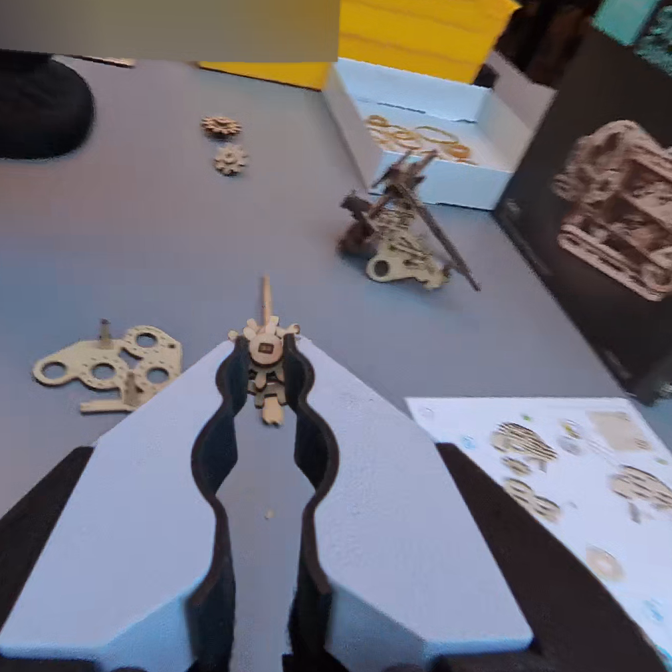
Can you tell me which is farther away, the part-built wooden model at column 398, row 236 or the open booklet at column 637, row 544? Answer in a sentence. Given the part-built wooden model at column 398, row 236 and the open booklet at column 637, row 544, the farther one from the lens is the part-built wooden model.
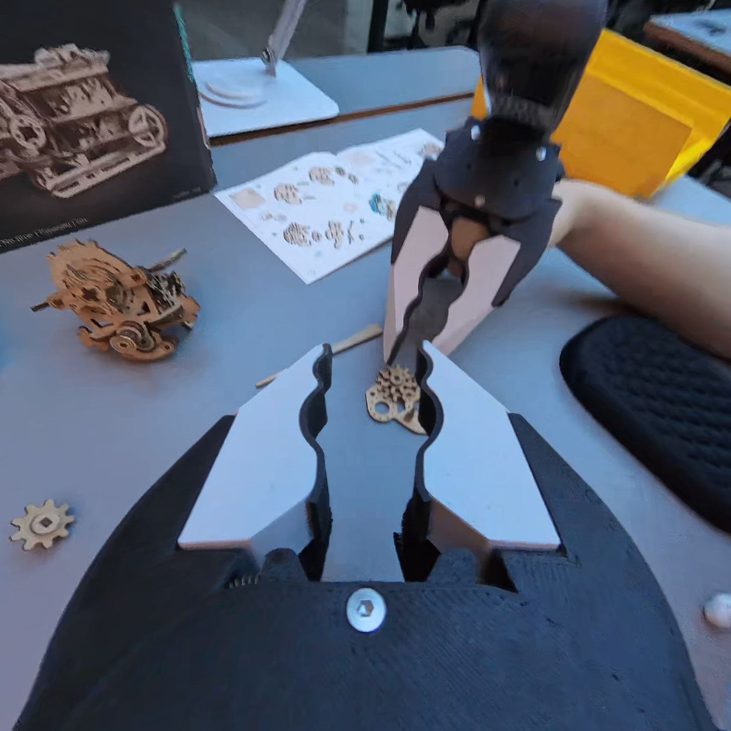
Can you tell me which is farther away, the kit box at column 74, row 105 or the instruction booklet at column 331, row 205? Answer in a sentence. Given the kit box at column 74, row 105 and the instruction booklet at column 331, row 205, the farther one from the lens is the instruction booklet.
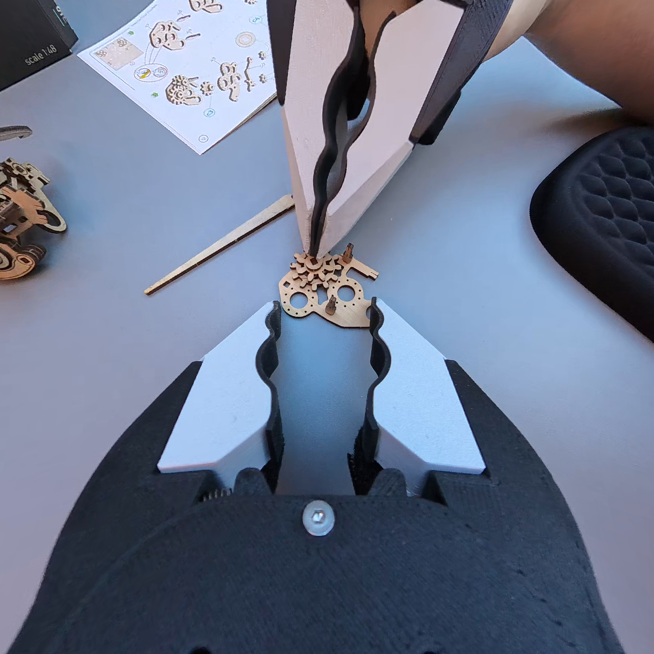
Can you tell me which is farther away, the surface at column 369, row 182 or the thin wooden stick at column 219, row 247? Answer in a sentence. Given the surface at column 369, row 182 and the thin wooden stick at column 219, row 247, the farther one from the lens is the thin wooden stick at column 219, row 247.
